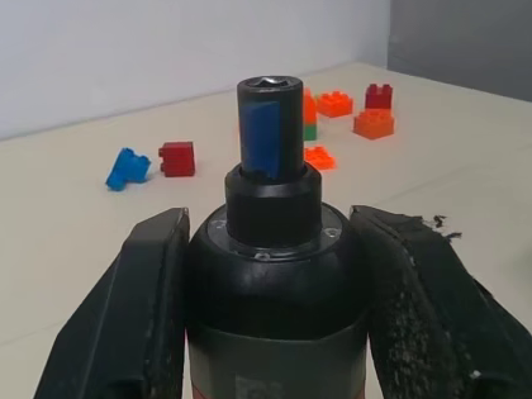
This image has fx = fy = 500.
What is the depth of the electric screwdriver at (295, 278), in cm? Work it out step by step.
Actual size ≈ 2.9 cm
Opposite edges: (190, 278), (364, 278)
Size in pixels = 364 - 190 = 174 px
Depth = focal length × actual size / size in pixels = 500 × 2.9 / 174 = 8.3 cm
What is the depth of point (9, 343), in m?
0.296
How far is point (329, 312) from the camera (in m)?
0.078
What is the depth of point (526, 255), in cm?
34.5
